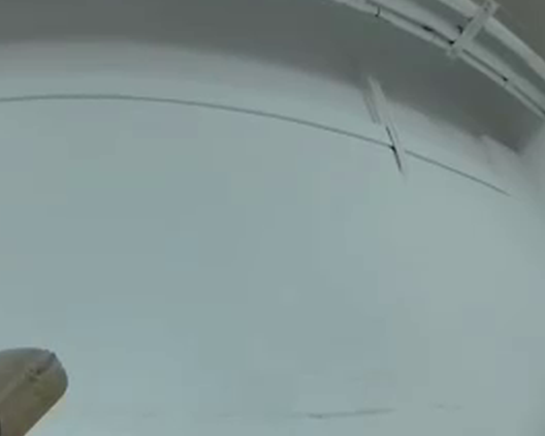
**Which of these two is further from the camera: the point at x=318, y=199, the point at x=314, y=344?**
The point at x=318, y=199 is the more distant one.

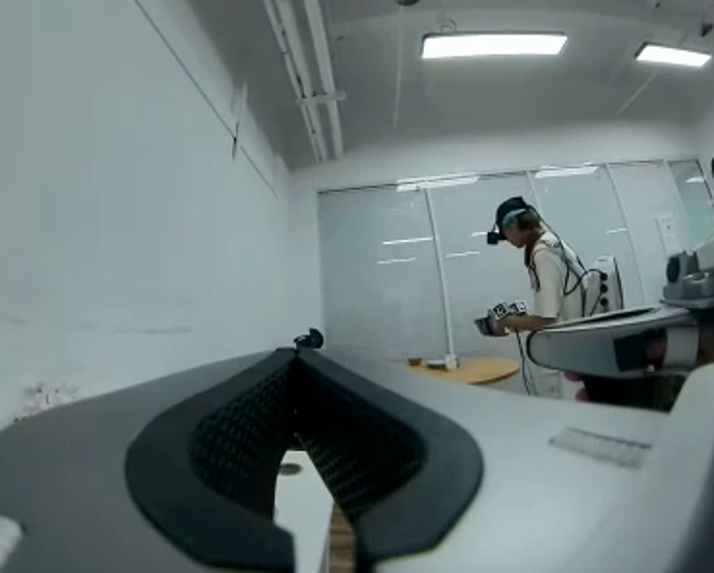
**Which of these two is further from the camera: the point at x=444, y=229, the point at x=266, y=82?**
The point at x=444, y=229 is the more distant one.

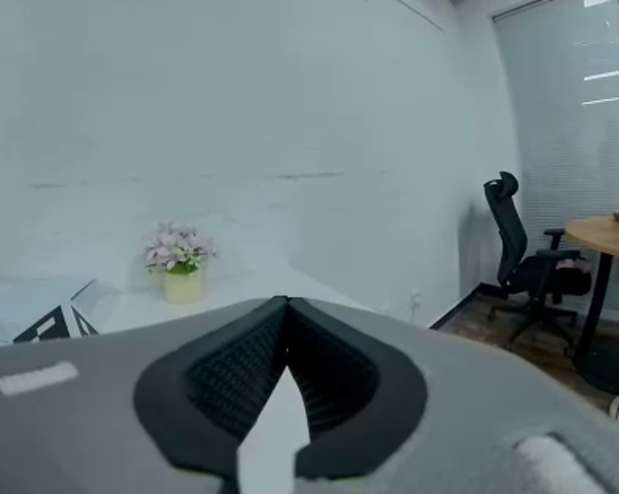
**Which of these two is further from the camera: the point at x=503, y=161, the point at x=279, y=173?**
The point at x=503, y=161 is the more distant one.

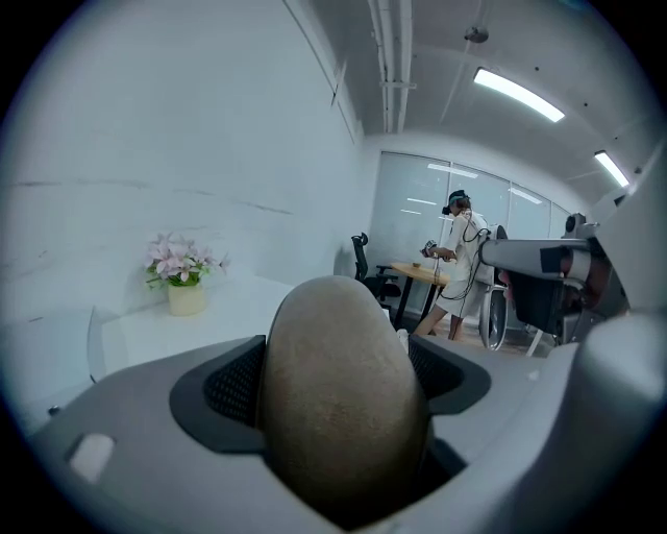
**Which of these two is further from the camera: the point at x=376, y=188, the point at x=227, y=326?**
The point at x=376, y=188 is the more distant one.

